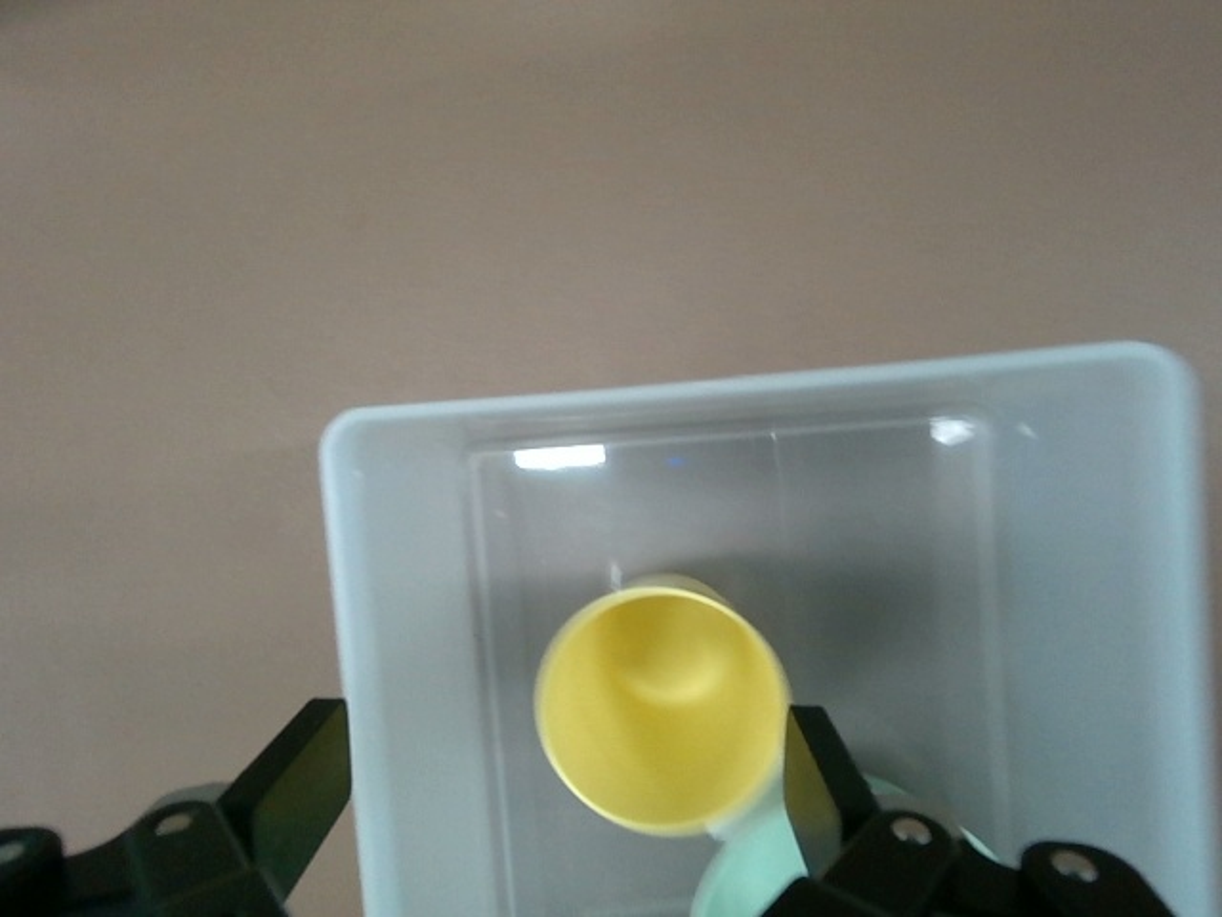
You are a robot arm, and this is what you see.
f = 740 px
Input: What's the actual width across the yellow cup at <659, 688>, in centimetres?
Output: 7.9
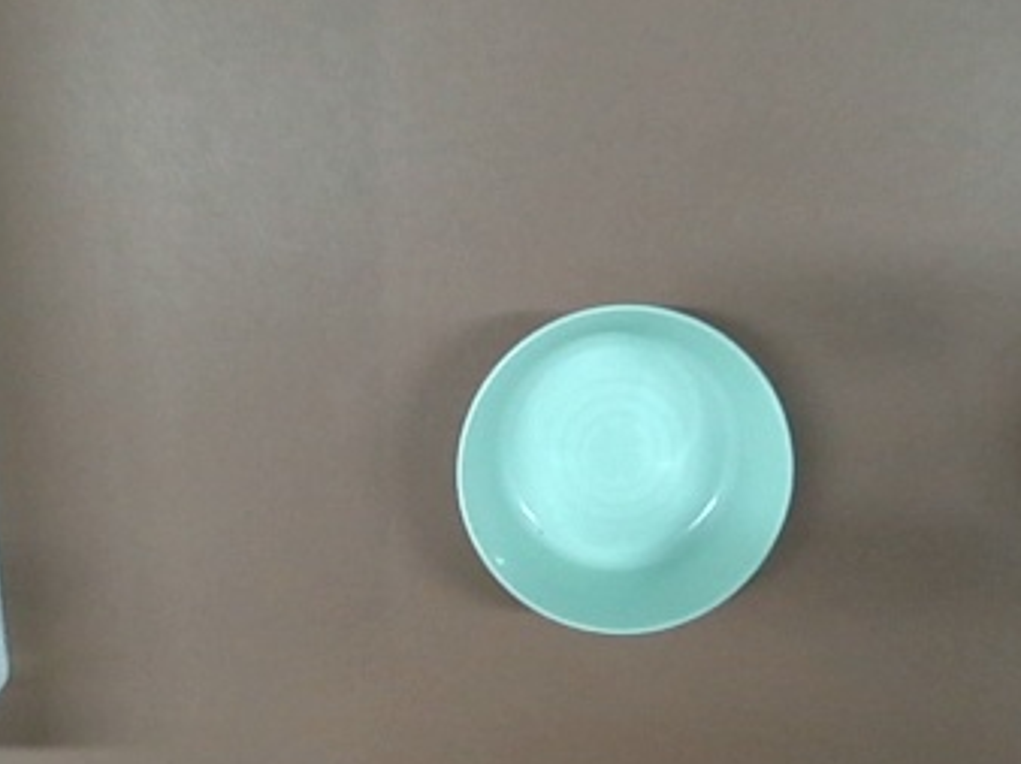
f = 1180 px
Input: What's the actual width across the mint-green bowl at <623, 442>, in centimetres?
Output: 12.5
